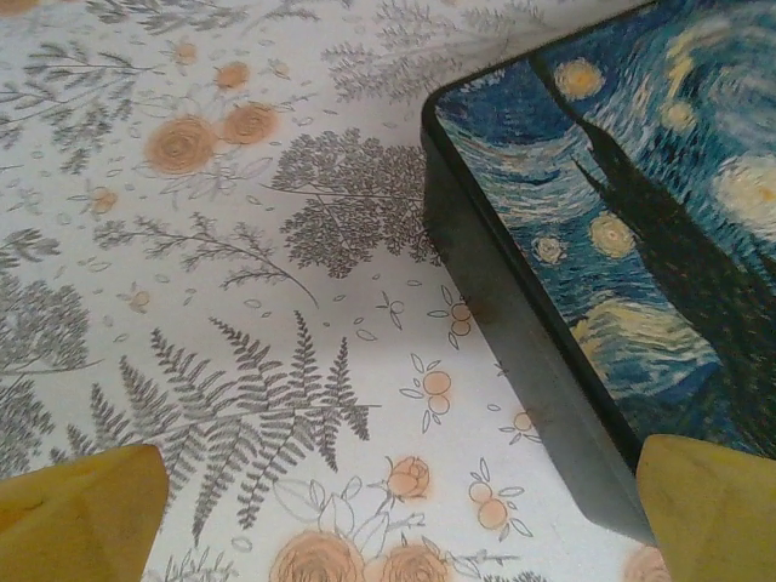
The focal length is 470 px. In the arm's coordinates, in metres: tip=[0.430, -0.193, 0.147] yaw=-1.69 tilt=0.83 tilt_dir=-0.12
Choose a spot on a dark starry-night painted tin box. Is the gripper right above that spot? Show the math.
Dark starry-night painted tin box: at (602, 182)
Going straight down, the gripper lands at: (402, 471)
Gap right in the image ≈ 0.071 m
Gap up in the image ≈ 0.089 m
Image right, in the arm's axes = (cos(yaw), sin(yaw)) = (cos(-1.69), sin(-1.69)) = (-0.119, -0.993)
Image up, in the arm's axes = (-sin(yaw), cos(yaw)) = (0.993, -0.119)
Move = gap right × image right + gap up × image up = 0.071 × (-0.119, -0.993) + 0.089 × (0.993, -0.119) = (0.080, -0.081) m
Goal = tip + move = (0.430, -0.193) + (0.080, -0.081) = (0.510, -0.274) m
Distance to move = √(0.080² + (-0.081)²) = 0.114 m
Lined up (within 0.02 m)? 0.114 ≥ 0.02, so no
